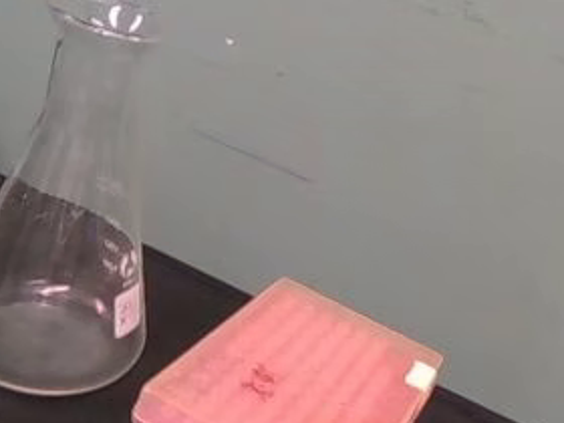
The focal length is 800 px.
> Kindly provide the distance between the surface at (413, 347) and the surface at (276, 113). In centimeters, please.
It's about 38.7 cm.
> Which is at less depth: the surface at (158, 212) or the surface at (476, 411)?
That's the surface at (476, 411).
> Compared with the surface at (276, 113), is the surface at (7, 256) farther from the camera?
No.
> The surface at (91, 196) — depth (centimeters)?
I'd estimate 31.7 cm.
